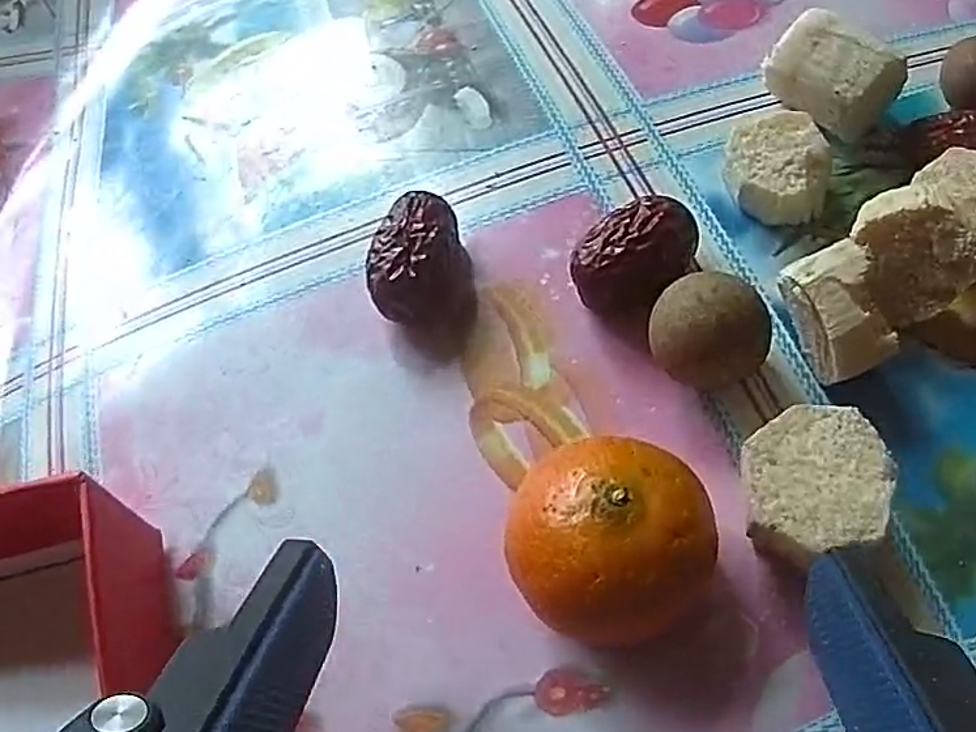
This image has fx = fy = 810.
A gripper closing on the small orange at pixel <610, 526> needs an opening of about 3.2 centimeters.
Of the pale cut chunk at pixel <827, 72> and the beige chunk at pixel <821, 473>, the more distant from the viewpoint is the pale cut chunk.
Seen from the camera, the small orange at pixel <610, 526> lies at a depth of 11.2 centimeters.
